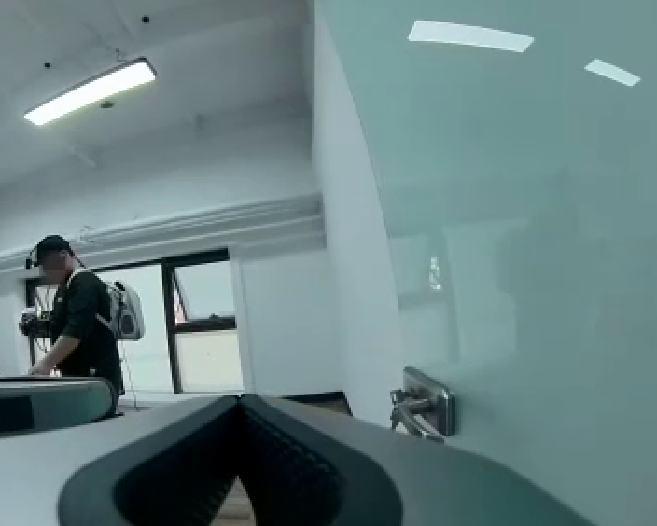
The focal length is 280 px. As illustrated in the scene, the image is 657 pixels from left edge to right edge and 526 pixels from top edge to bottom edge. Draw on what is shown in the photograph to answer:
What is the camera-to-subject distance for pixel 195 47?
1.827 metres

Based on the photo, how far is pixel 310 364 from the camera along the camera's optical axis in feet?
9.025

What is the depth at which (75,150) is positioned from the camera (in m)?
2.168

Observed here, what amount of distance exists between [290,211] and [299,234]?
0.816 feet

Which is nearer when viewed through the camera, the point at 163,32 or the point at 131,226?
the point at 163,32

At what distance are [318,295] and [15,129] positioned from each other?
3845mm

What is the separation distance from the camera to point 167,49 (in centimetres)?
173.7

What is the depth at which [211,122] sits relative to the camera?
270.3 cm

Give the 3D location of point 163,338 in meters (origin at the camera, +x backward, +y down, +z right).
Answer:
(-2.824, 0.914, -1.870)

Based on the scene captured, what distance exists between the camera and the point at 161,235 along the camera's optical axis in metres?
2.689

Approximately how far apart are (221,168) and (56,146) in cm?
213.9

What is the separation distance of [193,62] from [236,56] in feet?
1.276

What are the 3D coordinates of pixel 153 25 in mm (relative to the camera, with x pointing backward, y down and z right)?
(-1489, -1888, -1203)

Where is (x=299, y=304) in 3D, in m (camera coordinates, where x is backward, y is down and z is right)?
(-2.793, 0.417, -0.276)

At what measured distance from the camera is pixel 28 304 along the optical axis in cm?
273.3

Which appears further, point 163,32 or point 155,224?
point 155,224

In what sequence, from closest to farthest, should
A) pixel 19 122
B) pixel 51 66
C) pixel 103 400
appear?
pixel 103 400 < pixel 51 66 < pixel 19 122

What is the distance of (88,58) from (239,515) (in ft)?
11.574

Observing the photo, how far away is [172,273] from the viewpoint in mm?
2904

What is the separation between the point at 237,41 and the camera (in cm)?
192.1

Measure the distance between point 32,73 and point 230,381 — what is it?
3.748 m

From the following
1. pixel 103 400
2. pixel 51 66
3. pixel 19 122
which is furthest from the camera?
pixel 19 122

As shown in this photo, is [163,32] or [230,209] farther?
[230,209]
